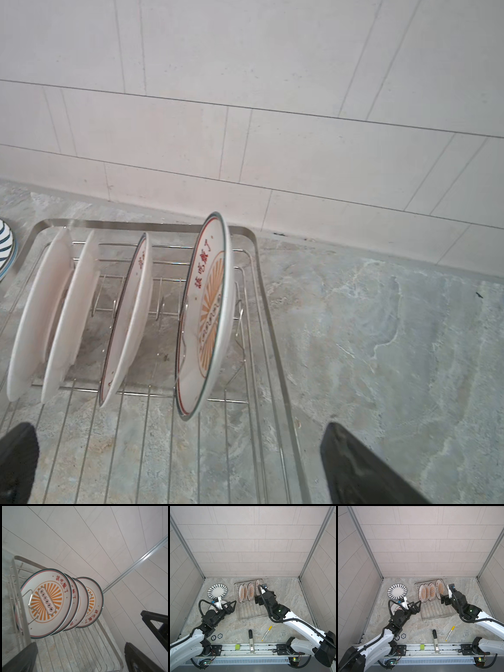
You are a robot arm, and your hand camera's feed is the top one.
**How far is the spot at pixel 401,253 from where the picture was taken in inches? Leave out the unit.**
24.9

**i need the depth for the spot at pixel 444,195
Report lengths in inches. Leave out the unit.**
22.0

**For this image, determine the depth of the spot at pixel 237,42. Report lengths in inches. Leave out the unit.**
16.9

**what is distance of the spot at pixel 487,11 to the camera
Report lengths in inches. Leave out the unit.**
16.4

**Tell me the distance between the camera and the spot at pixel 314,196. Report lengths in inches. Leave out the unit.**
22.6

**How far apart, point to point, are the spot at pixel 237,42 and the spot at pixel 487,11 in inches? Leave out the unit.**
10.5

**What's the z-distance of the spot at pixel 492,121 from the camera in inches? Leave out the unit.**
19.2

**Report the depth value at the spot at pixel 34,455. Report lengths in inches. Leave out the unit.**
2.8

